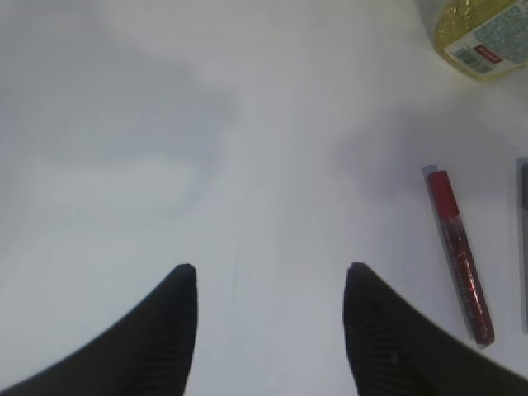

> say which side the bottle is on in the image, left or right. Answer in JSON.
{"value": "right"}
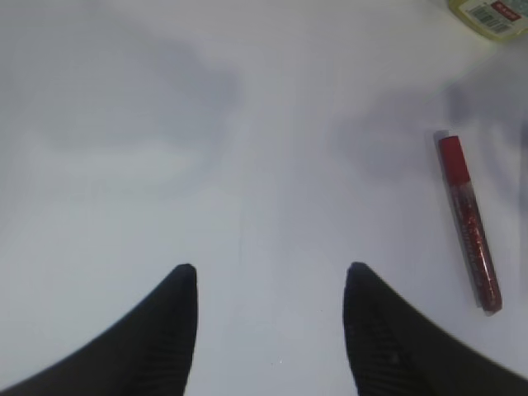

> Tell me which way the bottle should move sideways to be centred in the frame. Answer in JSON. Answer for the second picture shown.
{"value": "left"}
